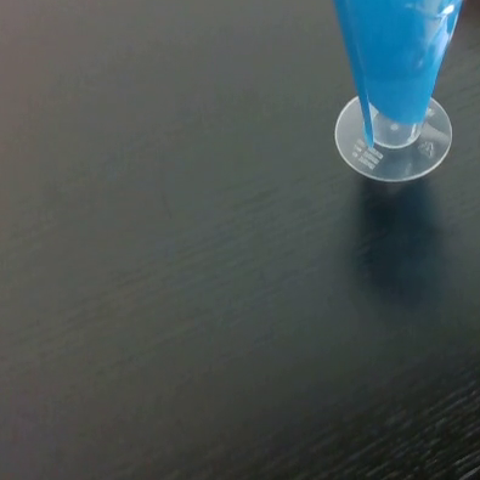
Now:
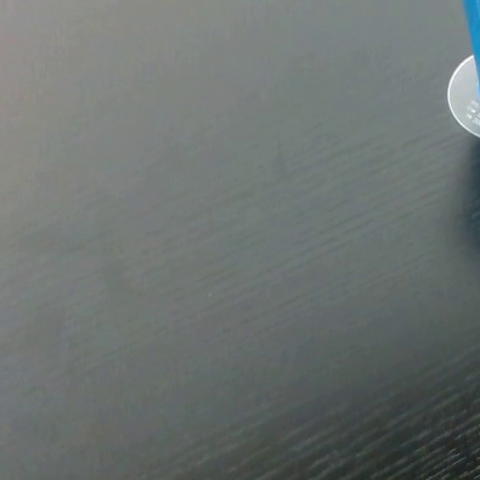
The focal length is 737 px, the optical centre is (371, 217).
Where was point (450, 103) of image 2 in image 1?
[337, 142]
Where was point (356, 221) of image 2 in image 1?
[239, 259]
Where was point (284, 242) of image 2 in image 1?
[164, 280]
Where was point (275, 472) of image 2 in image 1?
out of view
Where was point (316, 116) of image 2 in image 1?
[202, 150]
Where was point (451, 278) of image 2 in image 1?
[333, 317]
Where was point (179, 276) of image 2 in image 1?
[49, 316]
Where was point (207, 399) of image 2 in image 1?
[74, 446]
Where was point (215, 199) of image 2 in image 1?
[91, 235]
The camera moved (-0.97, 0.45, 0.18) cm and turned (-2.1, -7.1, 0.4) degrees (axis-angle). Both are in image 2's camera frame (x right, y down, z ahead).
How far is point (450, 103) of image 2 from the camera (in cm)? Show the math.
Same point in image 1: (337, 142)
Lens distortion: small
Without the rotation = (337, 142) rotated by (2.1, 7.1, -0.4) degrees = (428, 114)
Parallax in x = 428 - 450 = -22 px
Pixels from centre = 428 - 371 = 57 px
Depth = (focal length · move right - pixels from centre · move ahead) / parallax = (737 · (-0.97) - 57 · 0.18) / (-22) = (-714.89 - 10.26) / (-22) = -725.15 / (-22) = 33.0 cm
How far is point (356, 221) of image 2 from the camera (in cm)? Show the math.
Same point in image 1: (239, 259)
Lens distortion: small
Without the rotation = (239, 259) rotated by (2.1, 7.1, -0.4) degrees = (332, 232)
Parallax in x = 332 - 356 = -24 px
Pixels from centre = 332 - 371 = -39 px
Depth = (focal length · move right - pixels from centre · move ahead) / parallax = (737 · (-0.97) - (-39) · 0.18) / (-24) = (-714.89 - (-7.02)) / (-24) = -707.87 / (-24) = 29.5 cm
